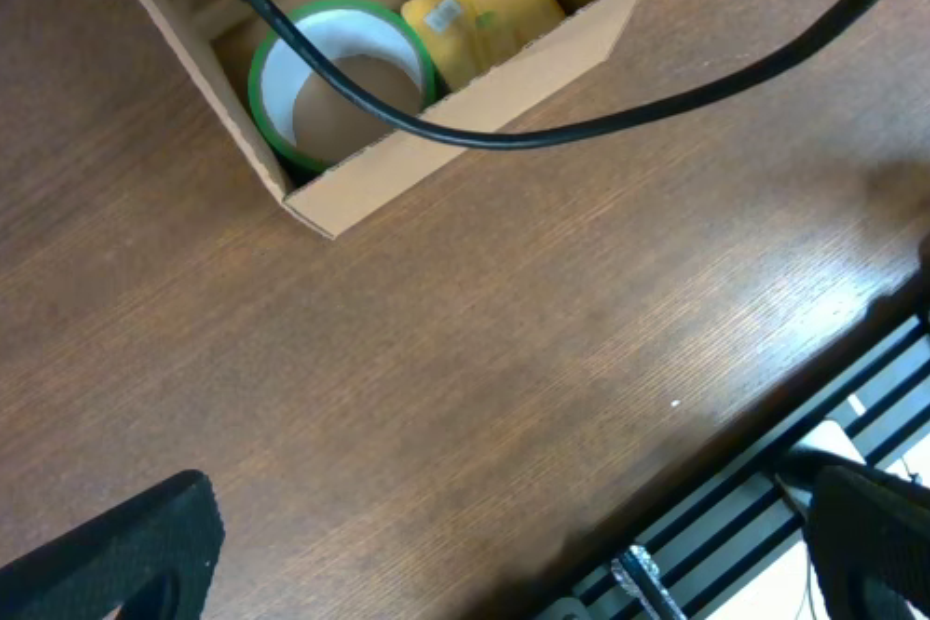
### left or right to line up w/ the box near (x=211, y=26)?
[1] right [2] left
2

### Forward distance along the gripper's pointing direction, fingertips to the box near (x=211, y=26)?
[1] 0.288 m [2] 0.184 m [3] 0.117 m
1

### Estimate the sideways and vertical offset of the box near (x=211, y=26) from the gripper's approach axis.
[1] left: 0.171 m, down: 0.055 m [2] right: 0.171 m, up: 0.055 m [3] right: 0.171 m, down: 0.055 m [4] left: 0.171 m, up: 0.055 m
4

